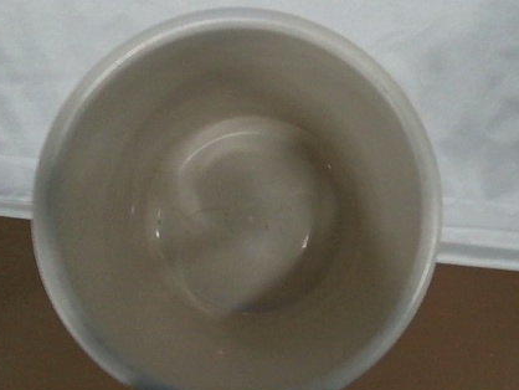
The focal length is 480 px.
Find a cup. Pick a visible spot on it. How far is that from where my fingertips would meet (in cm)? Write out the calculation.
Where the fingertips would meet: at (273, 375), depth ≈ 16.4 cm
Cup: at (236, 222), depth ≈ 16.1 cm
Forward = object depth − fingertip depth = 16.1 − 16.4 = -0.3 cm
Right of the fingertips ≈ -1.2 cm
Down from the fingertips ≈ -5.2 cm
Straight-line distance = √(forward² + right² + down²) = √((-0.3)² + (-1.2)² + (-5.2)²) = 5.3 cm
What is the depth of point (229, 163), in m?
0.162
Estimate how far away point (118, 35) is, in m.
0.281
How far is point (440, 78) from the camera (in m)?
0.279
